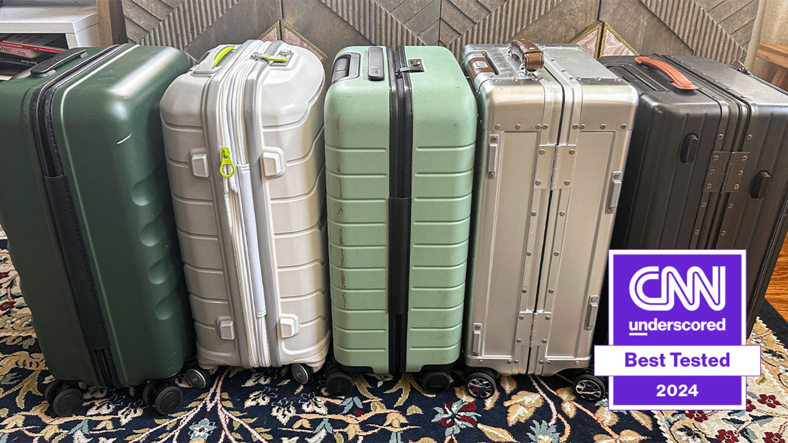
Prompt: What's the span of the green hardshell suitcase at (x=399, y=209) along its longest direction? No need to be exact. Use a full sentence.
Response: Judging from the image, the green hardshell suitcase at (x=399, y=209) is about 0.5 metres long.

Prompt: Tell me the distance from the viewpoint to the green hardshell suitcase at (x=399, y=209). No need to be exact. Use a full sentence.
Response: The range from the camera to the green hardshell suitcase at (x=399, y=209) is 1.3 metres.

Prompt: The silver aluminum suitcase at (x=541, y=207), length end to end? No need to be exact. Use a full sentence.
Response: The true length of the silver aluminum suitcase at (x=541, y=207), not its pixel size, is 0.5 metres.

